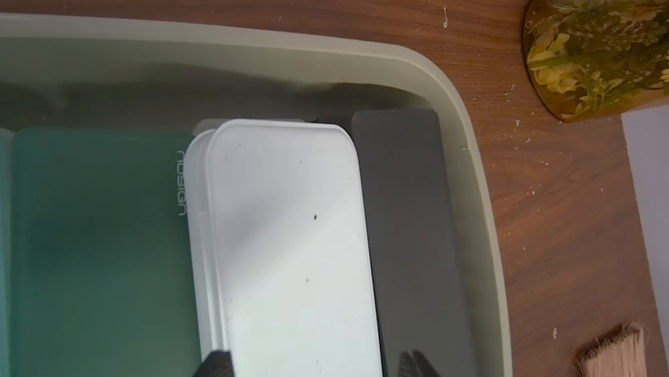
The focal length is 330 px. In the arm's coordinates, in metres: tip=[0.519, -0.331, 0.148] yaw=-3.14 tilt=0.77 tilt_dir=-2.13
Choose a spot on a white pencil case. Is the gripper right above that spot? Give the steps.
White pencil case: pixel (288, 233)
Where the gripper would land: (255, 305)
Error right in the image ≈ 0.015 m
Error up in the image ≈ 0.029 m
Image right, in the arm's axes = (cos(yaw), sin(yaw)) = (cos(-3.14), sin(-3.14)) = (-1.000, -0.002)
Image up, in the arm's axes = (-sin(yaw), cos(yaw)) = (0.002, -1.000)
Move = error right × image right + error up × image up = 0.015 × (-1.000, -0.002) + 0.029 × (0.002, -1.000) = (-0.015, -0.029) m
Goal = tip + move = (0.519, -0.331) + (-0.015, -0.029) = (0.504, -0.360) m
Distance to move = √((-0.015)² + (-0.029)²) = 0.033 m
Lined up (within 0.02 m)? 0.033 ≥ 0.02, so no
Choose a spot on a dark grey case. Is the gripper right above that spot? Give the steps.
Dark grey case: pixel (405, 207)
Where the gripper would land: (255, 305)
Error right in the image ≈ 0.091 m
Error up in the image ≈ 0.041 m
Image right, in the arm's axes = (cos(yaw), sin(yaw)) = (cos(-3.14), sin(-3.14)) = (-1.000, -0.002)
Image up, in the arm's axes = (-sin(yaw), cos(yaw)) = (0.002, -1.000)
Move = error right × image right + error up × image up = 0.091 × (-1.000, -0.002) + 0.041 × (0.002, -1.000) = (-0.091, -0.041) m
Goal = tip + move = (0.519, -0.331) + (-0.091, -0.041) = (0.428, -0.372) m
Distance to move = √((-0.091)² + (-0.041)²) = 0.100 m
Lined up (within 0.02 m)? 0.100 ≥ 0.02, so no
